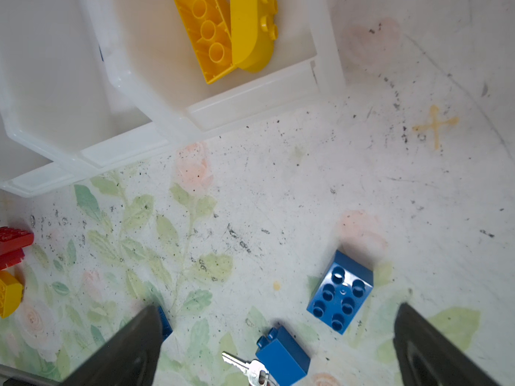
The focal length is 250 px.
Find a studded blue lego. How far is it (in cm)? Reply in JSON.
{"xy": [347, 284], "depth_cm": 18.4}
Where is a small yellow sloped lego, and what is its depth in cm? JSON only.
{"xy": [255, 31], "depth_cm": 16.0}
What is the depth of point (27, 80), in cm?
19.7
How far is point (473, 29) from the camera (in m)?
0.151
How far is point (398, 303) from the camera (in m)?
0.192
